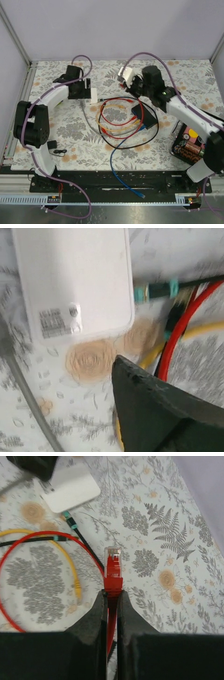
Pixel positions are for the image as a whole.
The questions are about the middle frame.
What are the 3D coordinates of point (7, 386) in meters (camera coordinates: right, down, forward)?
(-0.076, 0.035, 0.214)

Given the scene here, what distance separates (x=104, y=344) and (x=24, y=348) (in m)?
0.060

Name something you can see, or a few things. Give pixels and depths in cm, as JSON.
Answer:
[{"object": "blurred label", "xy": [58, 321], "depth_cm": 19.3}, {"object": "white box", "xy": [70, 241], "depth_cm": 18.3}]

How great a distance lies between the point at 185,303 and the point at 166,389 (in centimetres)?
14.7

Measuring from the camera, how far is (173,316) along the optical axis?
0.241 metres

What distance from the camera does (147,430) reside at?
10.0 centimetres

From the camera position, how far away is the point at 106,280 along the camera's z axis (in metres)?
0.196

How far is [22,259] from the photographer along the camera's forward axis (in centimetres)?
17.6

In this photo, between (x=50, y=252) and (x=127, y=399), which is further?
(x=50, y=252)

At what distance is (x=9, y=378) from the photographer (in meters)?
0.213

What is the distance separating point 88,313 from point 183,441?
0.437ft

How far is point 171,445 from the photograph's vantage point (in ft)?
0.270

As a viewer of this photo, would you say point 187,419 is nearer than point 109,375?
Yes

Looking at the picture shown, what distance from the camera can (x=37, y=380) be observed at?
0.724 feet

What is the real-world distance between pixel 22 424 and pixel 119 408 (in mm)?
123

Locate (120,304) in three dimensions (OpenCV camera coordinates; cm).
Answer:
(0.5, -2.4, 20.4)

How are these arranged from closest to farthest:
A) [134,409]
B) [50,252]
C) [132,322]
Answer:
[134,409], [50,252], [132,322]

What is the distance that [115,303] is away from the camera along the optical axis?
7.98 inches
